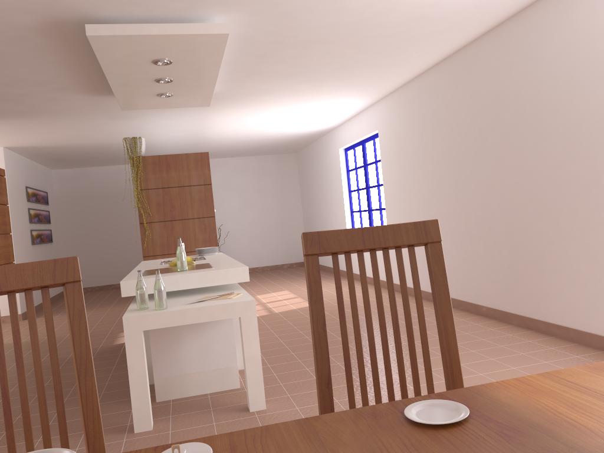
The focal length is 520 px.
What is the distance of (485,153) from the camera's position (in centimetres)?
463

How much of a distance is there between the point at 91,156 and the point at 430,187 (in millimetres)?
6138

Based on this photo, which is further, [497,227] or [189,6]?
[497,227]

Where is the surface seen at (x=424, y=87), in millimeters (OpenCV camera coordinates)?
(1310, -1487, 5601)

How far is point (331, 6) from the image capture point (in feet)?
11.6

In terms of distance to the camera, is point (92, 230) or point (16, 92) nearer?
point (16, 92)

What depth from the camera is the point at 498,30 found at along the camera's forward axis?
4293 mm

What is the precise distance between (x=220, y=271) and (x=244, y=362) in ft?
2.20

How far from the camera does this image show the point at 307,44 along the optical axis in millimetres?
4291

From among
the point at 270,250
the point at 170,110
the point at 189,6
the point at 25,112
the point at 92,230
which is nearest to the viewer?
the point at 189,6

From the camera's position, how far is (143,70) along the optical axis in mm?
4101

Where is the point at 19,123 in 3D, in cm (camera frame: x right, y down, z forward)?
(-329, -120, 610)

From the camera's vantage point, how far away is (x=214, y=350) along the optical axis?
3451mm

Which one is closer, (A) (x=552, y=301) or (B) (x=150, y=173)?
(A) (x=552, y=301)

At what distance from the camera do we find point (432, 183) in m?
5.65

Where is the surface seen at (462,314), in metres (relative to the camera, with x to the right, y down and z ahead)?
(1.56, 0.85, 5.06)

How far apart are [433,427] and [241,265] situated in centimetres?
286

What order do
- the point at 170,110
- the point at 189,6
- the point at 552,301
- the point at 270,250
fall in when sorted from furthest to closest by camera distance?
the point at 270,250, the point at 170,110, the point at 552,301, the point at 189,6

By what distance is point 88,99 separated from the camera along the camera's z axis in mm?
5330

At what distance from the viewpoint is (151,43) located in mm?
3539

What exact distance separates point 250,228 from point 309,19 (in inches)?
306

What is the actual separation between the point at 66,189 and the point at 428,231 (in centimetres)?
1049

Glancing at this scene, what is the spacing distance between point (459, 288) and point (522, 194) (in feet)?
4.70
